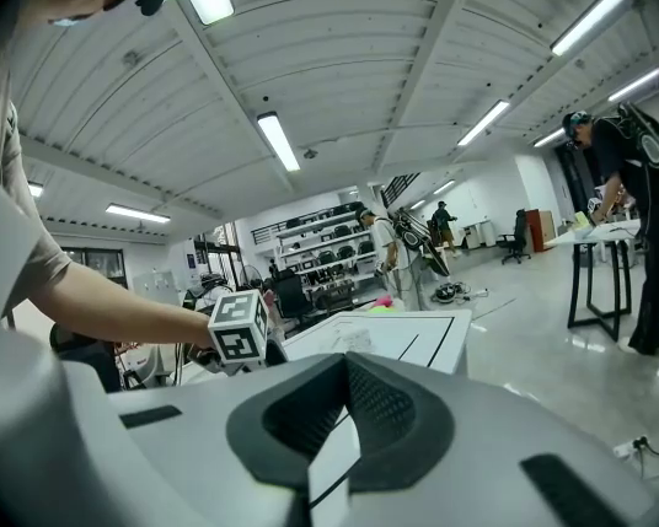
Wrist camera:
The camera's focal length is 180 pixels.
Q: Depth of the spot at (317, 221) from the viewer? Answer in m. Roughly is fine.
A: It's 3.55 m away.
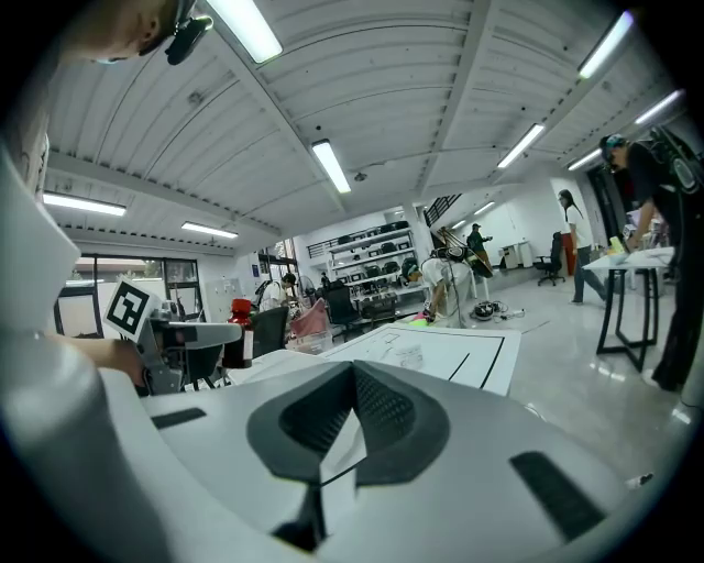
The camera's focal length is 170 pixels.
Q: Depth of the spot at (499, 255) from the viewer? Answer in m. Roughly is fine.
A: It's 3.88 m away.
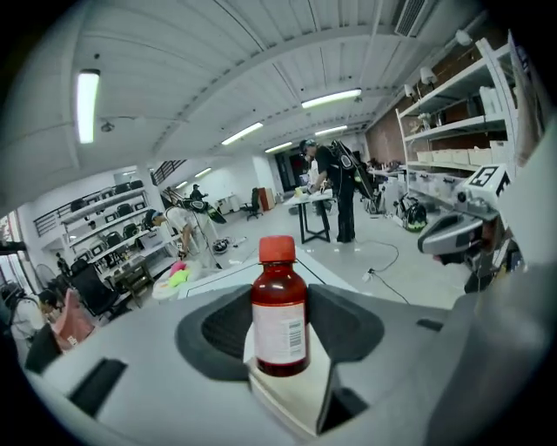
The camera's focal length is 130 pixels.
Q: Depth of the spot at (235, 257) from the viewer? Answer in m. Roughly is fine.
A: It's 2.36 m away.
